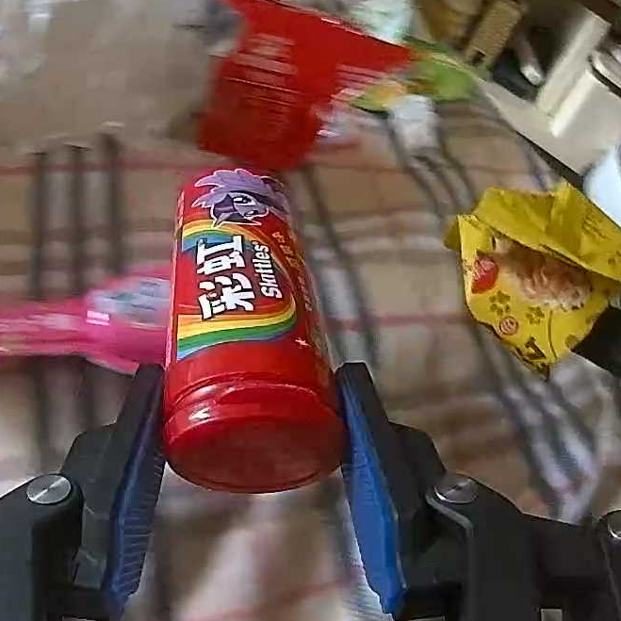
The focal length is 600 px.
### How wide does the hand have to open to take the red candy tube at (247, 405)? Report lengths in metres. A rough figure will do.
approx. 0.03 m

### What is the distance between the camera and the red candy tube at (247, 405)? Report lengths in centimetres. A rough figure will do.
approx. 10 cm

